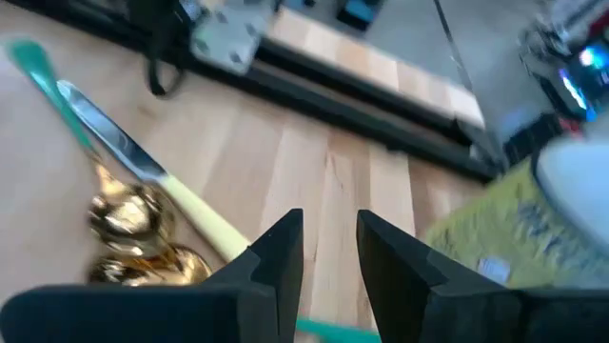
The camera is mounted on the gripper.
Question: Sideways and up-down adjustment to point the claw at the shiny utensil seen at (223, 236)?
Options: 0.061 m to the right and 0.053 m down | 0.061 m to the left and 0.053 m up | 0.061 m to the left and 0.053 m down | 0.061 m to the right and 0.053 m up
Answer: 0.061 m to the left and 0.053 m down

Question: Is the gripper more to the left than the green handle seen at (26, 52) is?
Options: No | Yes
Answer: No

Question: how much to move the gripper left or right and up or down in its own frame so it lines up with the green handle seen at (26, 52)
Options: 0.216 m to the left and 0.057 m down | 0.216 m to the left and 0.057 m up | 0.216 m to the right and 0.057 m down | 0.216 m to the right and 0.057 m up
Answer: 0.216 m to the left and 0.057 m up

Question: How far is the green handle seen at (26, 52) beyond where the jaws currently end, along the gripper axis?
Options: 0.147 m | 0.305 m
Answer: 0.147 m

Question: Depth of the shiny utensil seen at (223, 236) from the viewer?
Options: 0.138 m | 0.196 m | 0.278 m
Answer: 0.196 m

